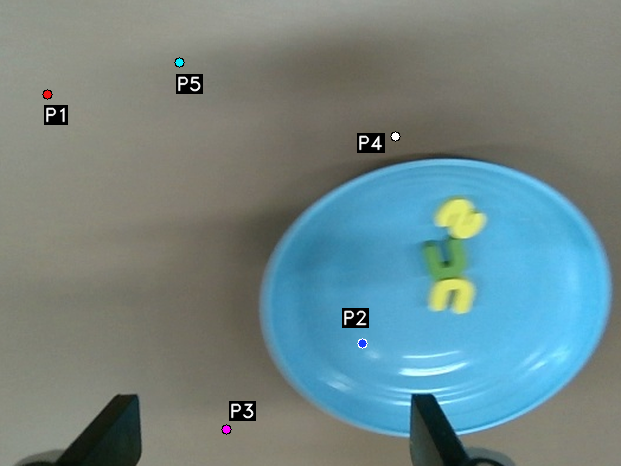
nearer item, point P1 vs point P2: point P1
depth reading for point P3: 35.3 cm
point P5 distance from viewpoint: 23.4 cm
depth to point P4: 24.5 cm
